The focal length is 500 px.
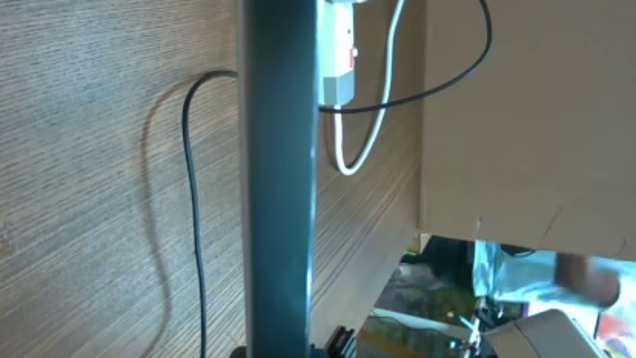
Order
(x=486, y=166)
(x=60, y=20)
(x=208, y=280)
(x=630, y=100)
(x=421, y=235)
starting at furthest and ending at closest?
(x=421, y=235) → (x=486, y=166) → (x=630, y=100) → (x=208, y=280) → (x=60, y=20)

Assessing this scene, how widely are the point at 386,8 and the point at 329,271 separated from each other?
0.35m

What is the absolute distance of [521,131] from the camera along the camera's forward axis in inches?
33.23

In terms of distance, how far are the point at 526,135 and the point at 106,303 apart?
2.430 feet

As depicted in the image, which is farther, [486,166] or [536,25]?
[486,166]

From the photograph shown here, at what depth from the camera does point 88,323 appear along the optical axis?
27.8 centimetres

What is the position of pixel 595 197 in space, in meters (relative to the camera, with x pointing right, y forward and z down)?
(0.446, 0.834, 0.031)

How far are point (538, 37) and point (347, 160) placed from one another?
0.39m

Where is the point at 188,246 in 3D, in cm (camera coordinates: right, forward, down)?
(-9.4, 35.4, 4.9)

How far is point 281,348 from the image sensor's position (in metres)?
0.06

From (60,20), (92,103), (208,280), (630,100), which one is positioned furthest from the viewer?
(630,100)

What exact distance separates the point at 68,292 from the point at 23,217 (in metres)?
0.05

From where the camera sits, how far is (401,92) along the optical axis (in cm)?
77.9

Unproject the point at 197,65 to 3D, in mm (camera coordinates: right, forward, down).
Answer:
(-83, 340, -78)

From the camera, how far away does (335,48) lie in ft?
1.59

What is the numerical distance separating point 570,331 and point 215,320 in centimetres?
31.2

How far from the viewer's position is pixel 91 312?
0.28 meters

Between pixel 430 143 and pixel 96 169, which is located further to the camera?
pixel 430 143

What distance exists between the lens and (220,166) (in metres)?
0.38

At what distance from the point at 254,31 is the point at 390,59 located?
68.7 centimetres

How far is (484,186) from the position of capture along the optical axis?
90.7 centimetres

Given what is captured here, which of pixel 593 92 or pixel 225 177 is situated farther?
pixel 593 92

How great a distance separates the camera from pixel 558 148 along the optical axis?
2.723 feet
